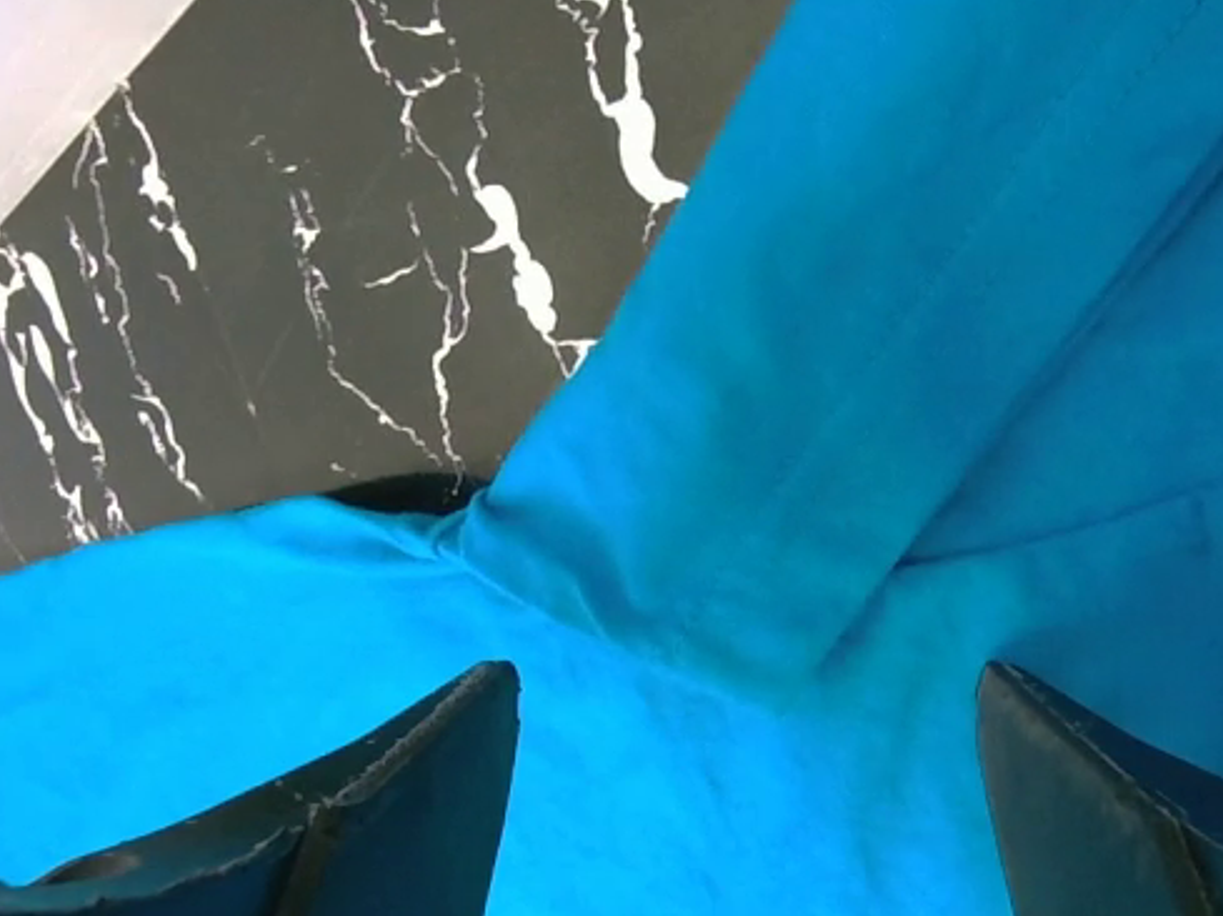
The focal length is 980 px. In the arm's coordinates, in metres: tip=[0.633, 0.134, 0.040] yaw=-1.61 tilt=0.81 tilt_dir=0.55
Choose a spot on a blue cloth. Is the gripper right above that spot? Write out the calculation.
Blue cloth: at (1081, 331)
Spot straight below the gripper: (775, 665)
Gap right in the picture ≈ 0.043 m
Gap up in the picture ≈ 0.052 m
Picture right, in the arm's axes = (cos(yaw), sin(yaw)) = (cos(-1.61), sin(-1.61)) = (-0.039, -0.999)
Picture up, in the arm's axes = (-sin(yaw), cos(yaw)) = (0.999, -0.039)
Move = gap right × picture right + gap up × picture up = 0.043 × (-0.039, -0.999) + 0.052 × (0.999, -0.039) = (0.050, -0.045) m
Goal = tip + move = (0.633, 0.134) + (0.050, -0.045) = (0.683, 0.089) m
Length of the move = √(0.050² + (-0.045)²) = 0.067 m
Lined up (within 0.02 m)? 0.067 ≥ 0.02, so no
